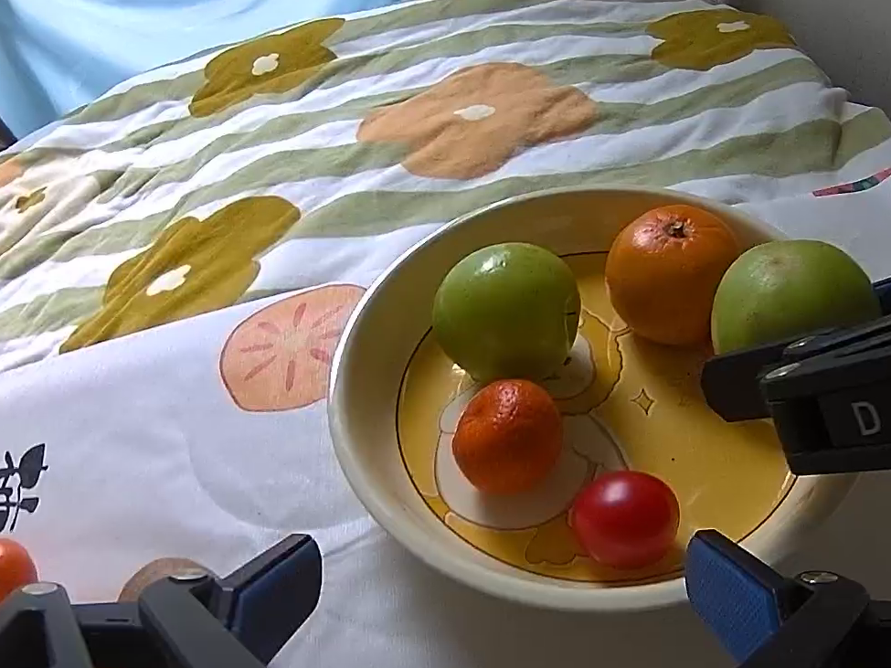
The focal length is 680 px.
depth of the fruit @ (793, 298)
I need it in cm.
16.7

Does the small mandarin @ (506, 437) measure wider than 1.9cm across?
Yes.

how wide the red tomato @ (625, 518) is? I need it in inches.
1.4

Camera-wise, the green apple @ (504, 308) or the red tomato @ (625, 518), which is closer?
red tomato

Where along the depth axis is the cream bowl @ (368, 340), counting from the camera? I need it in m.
0.270

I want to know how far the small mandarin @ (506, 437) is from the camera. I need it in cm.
22.1

